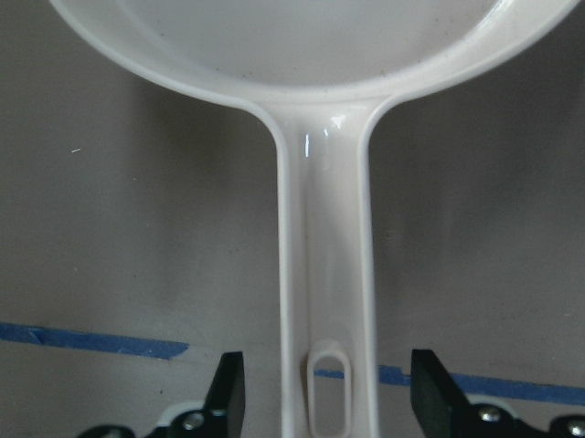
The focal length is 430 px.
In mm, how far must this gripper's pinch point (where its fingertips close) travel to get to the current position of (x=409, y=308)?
73

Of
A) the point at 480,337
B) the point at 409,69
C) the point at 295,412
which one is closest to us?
the point at 295,412

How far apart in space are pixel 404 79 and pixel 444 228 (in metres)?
0.073

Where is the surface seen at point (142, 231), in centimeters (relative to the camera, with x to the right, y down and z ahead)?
(-7.7, 0.6, 21.5)

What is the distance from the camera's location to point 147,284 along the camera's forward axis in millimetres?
219

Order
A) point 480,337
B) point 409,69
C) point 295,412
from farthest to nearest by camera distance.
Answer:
point 480,337 > point 409,69 > point 295,412

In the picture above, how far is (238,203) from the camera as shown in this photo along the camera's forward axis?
0.691 feet

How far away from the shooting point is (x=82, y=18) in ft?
0.651

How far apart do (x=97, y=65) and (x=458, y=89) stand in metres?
0.172

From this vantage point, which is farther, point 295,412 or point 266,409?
point 266,409

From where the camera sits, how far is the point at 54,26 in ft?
0.661

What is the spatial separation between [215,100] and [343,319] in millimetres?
117

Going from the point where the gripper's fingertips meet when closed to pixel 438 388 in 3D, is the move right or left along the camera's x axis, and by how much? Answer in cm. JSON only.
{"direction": "right", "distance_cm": 3.0}

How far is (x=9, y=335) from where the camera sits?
0.743 feet

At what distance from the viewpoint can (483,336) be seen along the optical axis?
21.5cm

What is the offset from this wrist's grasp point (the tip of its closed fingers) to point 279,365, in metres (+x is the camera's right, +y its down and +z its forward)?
(-0.020, 0.019, 0.063)

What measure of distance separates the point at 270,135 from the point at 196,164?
0.127 ft

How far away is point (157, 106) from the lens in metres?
0.205

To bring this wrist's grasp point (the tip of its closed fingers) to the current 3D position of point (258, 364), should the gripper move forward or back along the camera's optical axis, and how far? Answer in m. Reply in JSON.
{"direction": "forward", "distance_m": 0.063}

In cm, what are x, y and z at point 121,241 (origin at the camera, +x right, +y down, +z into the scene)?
(-8.8, 1.1, 21.6)

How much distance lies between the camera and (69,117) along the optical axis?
0.208 m

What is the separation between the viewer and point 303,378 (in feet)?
0.454

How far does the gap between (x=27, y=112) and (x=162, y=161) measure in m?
0.070

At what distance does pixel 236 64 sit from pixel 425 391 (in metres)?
0.159

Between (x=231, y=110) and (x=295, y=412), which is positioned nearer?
(x=295, y=412)

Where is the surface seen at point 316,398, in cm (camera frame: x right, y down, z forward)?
(1.2, 9.4, 22.3)
